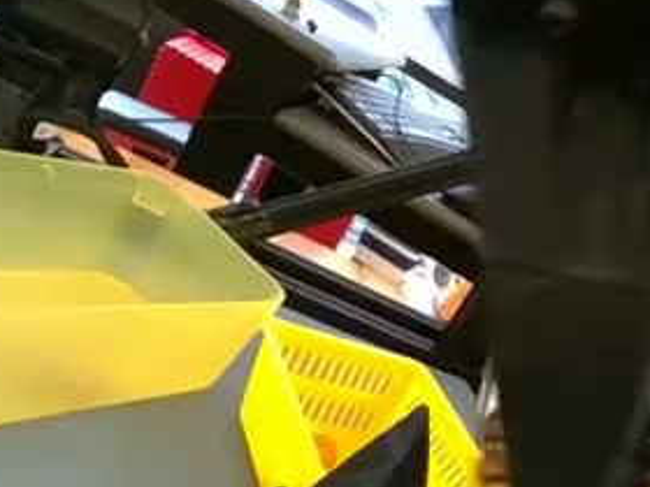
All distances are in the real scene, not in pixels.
Distance between pixel (558, 12) and pixel (82, 228) please -> Approximately 40.6cm.
Distance between pixel (52, 179) and pixel (576, 175) please -> Approximately 38.0cm.
Distance between pixel (298, 40) and pixel (611, 158) please -> Approximately 79.3cm.
i need the depth for pixel (298, 40) -> Approximately 85.9cm.
Is the distance from the camera to pixel (558, 12) smaller than the distance from the camera to pixel (52, 179)? (Y/N) -> Y.
5cm — is pixel (611, 158) closer than that to the camera? (Y/N) -> N.
What is the depth value of pixel (474, 455)? -> Approximately 39.0cm.
